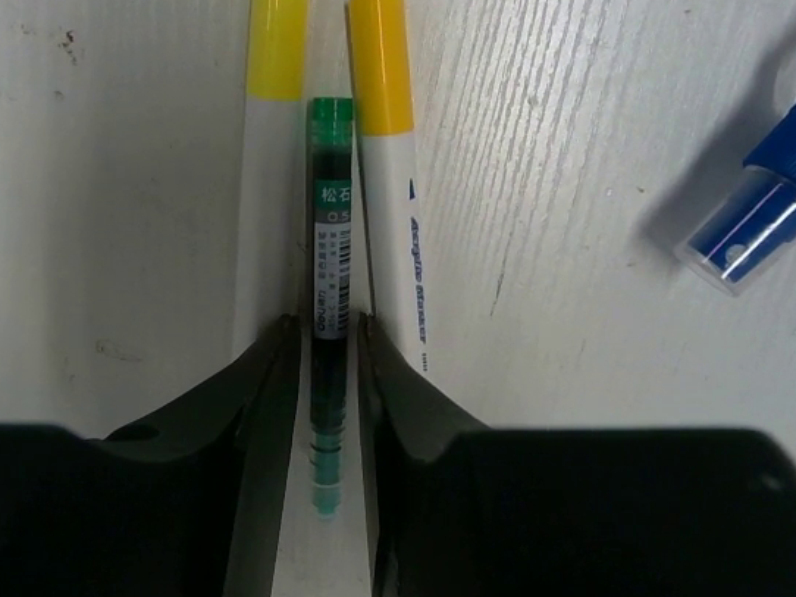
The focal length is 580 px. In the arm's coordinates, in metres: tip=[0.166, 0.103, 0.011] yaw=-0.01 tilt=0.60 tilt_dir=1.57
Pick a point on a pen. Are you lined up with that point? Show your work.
Pen: pixel (375, 12)
Going straight down, the gripper lands at: (327, 327)
Gap right in the image ≈ 0.010 m
Gap up in the image ≈ 0.075 m
Image right, in the arm's axes = (cos(yaw), sin(yaw)) = (cos(-0.01), sin(-0.01)) = (1.000, -0.010)
Image up, in the arm's axes = (-sin(yaw), cos(yaw)) = (0.010, 1.000)
Move = gap right × image right + gap up × image up = 0.010 × (1.000, -0.010) + 0.075 × (0.010, 1.000) = (0.011, 0.075) m
Goal = tip + move = (0.166, 0.103) + (0.011, 0.075) = (0.177, 0.178) m
Distance to move = √(0.011² + 0.075²) = 0.076 m
Lined up (within 0.02 m)? 0.076 ≥ 0.02, so no
